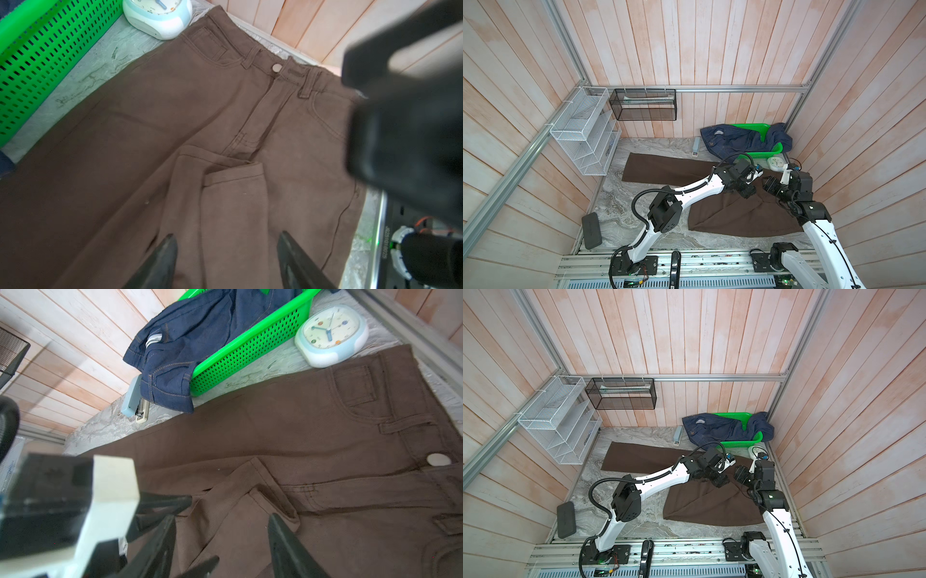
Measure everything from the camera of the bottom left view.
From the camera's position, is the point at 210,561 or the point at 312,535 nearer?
the point at 210,561

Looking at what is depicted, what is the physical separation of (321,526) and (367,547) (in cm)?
4.4

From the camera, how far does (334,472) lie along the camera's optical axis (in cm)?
22.7

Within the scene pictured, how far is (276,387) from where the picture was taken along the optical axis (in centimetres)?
31.1

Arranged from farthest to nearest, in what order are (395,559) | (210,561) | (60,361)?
(60,361) > (395,559) > (210,561)

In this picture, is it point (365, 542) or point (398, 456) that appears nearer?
point (365, 542)

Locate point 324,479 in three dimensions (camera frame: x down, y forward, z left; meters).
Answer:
(0.066, 0.232, -0.149)

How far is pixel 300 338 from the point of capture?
296 mm

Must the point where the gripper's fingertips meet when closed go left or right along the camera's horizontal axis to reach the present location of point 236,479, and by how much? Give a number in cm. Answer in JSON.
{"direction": "right", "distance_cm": 2.8}

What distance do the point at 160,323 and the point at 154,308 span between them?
2.40 inches

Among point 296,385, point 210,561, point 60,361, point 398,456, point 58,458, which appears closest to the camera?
point 58,458

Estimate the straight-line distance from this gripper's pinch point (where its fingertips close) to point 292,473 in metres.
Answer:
0.189

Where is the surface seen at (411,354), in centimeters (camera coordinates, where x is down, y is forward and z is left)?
(-9.9, 22.6, -26.8)

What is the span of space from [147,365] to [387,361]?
42.9cm

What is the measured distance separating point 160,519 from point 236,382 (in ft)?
0.986

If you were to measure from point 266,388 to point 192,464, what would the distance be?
20.5 cm

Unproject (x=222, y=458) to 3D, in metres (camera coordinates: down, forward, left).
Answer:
(0.053, 0.326, -0.005)

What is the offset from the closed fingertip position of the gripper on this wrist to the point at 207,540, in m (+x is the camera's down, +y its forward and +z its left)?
(0.135, 0.195, 0.023)

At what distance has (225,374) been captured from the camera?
1.199 ft

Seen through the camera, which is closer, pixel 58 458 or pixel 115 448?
pixel 58 458

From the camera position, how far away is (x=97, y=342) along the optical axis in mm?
484

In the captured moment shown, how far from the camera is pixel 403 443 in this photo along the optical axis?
0.677 feet

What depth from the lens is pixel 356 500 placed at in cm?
20.8

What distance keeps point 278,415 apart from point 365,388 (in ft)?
0.427

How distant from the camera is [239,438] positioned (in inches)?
12.69

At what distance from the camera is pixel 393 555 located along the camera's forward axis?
6.59 inches

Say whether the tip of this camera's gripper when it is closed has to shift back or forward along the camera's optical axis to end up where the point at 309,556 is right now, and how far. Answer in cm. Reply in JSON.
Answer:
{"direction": "back", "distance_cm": 3.1}
